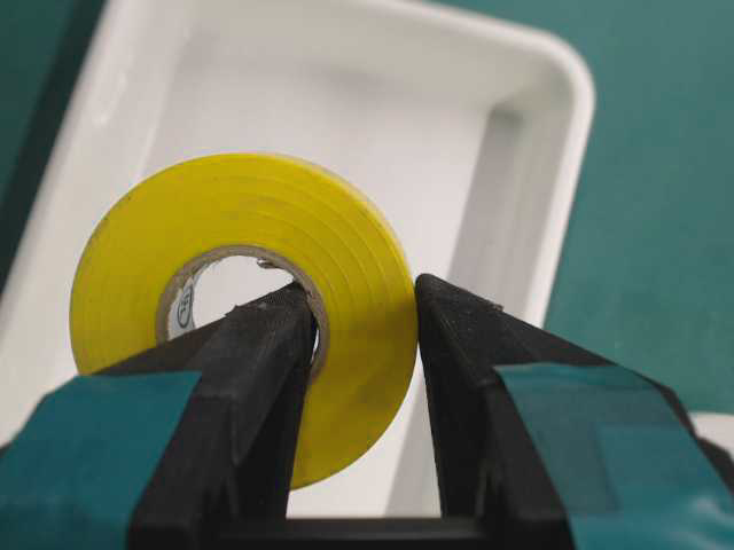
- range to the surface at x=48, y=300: 33 centimetres
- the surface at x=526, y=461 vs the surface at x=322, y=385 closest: the surface at x=526, y=461
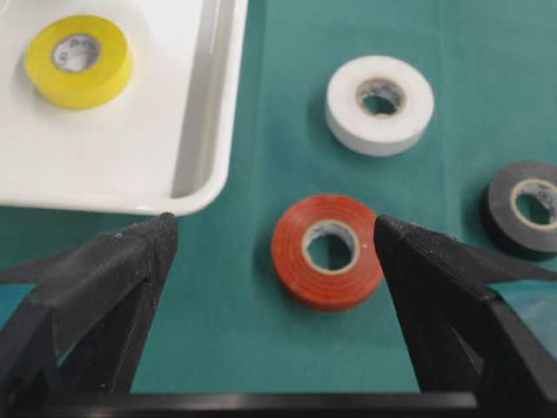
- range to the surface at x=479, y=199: 39 centimetres
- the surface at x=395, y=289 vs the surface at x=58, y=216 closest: the surface at x=395, y=289
